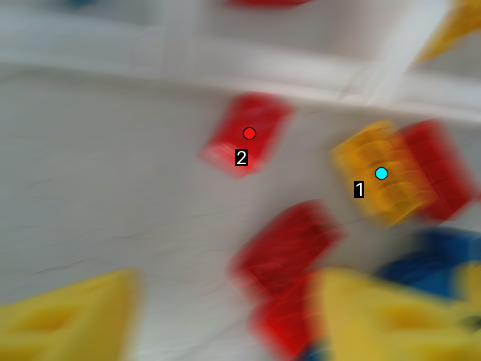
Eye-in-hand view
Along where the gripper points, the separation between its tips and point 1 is five inches.
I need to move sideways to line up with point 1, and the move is four inches to the right.
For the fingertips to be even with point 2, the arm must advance five inches.
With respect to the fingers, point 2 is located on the right.
